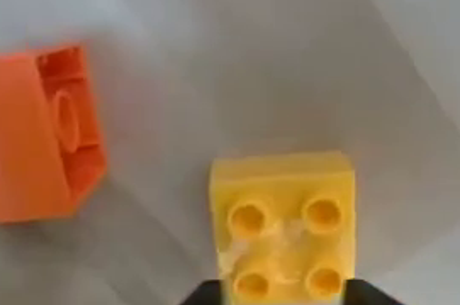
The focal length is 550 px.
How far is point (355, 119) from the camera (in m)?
0.138
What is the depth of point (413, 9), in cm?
12.9
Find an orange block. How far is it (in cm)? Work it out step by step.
Position in the image: (11, 100)
Endpoints: (5, 55), (30, 219)
Size in pixels = √((30 − 5)² + (219 − 55)²) = 166 px
Real size ≈ 3.2 cm
Depth = focal length × real size / size in pixels = 550 × 3.2 / 166 = 10.6 cm
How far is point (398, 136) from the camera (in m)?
0.140
